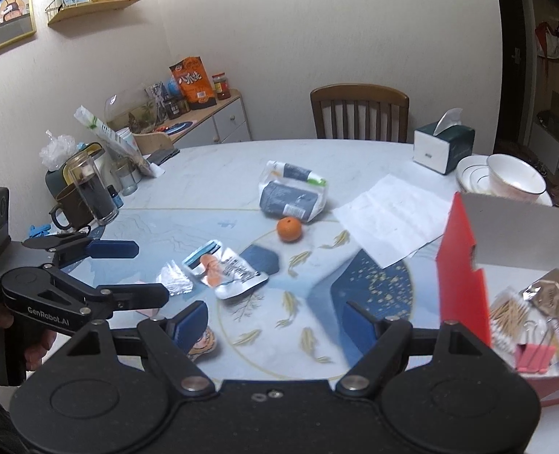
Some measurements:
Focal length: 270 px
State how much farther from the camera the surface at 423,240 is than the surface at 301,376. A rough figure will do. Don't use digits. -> eleven centimetres
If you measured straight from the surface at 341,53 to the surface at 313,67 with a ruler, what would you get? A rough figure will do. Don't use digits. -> fifteen centimetres
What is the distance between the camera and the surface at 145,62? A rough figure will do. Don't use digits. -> one hundred one centimetres
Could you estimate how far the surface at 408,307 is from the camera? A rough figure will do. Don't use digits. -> twenty-eight centimetres
